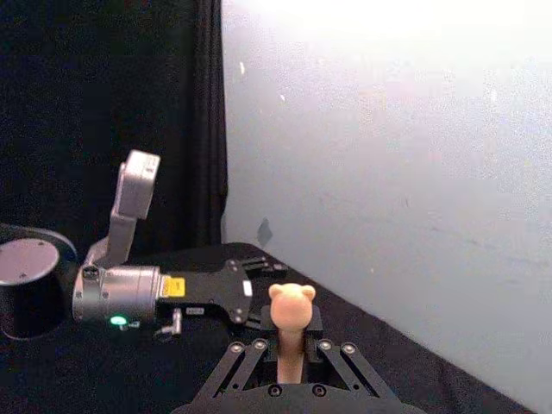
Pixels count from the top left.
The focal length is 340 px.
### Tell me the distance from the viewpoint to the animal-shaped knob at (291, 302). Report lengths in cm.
About 13.7 centimeters.

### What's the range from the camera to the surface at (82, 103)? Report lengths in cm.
It's about 84.3 centimeters away.

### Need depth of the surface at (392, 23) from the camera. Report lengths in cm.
Estimated at 51.4 centimeters.

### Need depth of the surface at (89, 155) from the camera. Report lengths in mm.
Its depth is about 877 millimeters.

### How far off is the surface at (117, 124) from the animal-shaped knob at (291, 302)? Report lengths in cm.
Roughly 90.1 centimeters.

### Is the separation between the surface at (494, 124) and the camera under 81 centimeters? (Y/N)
Y

